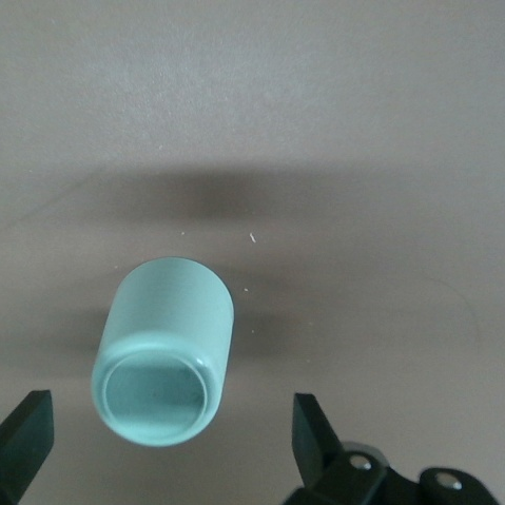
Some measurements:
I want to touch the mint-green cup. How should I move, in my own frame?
left by 9 millimetres, up by 7 millimetres and forward by 8 millimetres
